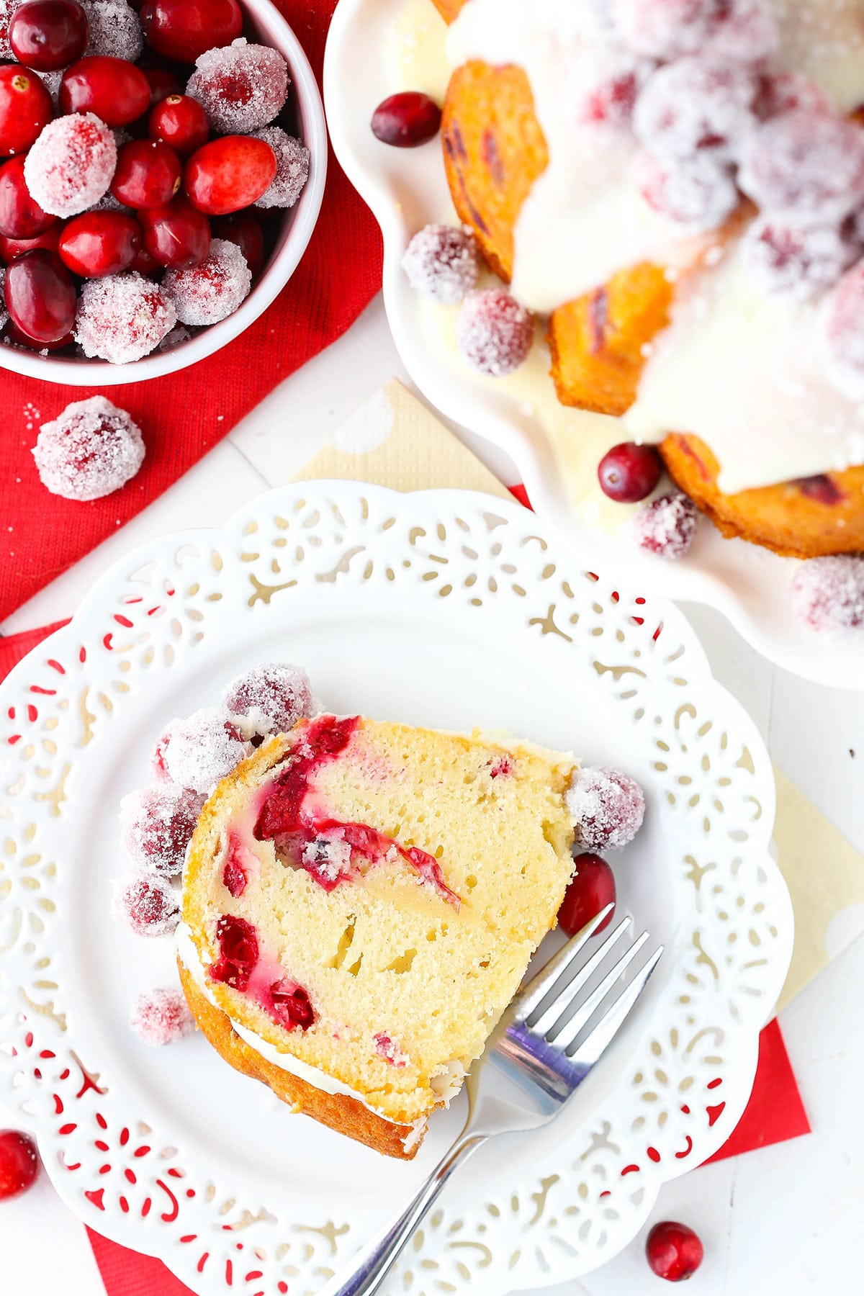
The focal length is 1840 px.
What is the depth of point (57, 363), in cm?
42.7
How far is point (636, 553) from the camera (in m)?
0.36
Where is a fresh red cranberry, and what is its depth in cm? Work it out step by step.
Pixel: (230, 174)
Opposite edges: (188, 194), (272, 150)
Size in pixels = √((272 - 188)² + (194 - 150)²) = 95 px
Physical size ≈ 2.1 cm
Distance = focal length × physical size / size in pixels = 1840 × 2.1 / 95 = 40.7 cm
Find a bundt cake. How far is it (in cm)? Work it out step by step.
Pixel: (368, 913)
Opposite edges: (275, 1091), (469, 738)
Size in pixels = √((469 - 275)² + (1091 - 738)²) = 403 px
Physical size ≈ 9.4 cm
Distance = focal length × physical size / size in pixels = 1840 × 9.4 / 403 = 42.9 cm
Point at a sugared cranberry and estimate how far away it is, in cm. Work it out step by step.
Pixel: (696, 109)
Opposite edges: (633, 124), (754, 95)
Size in pixels = √((754 - 633)² + (124 - 95)²) = 124 px
Physical size ≈ 2.1 cm
Distance = focal length × physical size / size in pixels = 1840 × 2.1 / 124 = 31.2 cm
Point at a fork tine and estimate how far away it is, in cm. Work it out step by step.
Pixel: (575, 983)
Opposite edges: (534, 1033), (630, 918)
Size in pixels = √((630 - 534)² + (1033 - 918)²) = 150 px
Physical size ≈ 3.5 cm
Distance = focal length × physical size / size in pixels = 1840 × 3.5 / 150 = 42.9 cm
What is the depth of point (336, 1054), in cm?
42.6
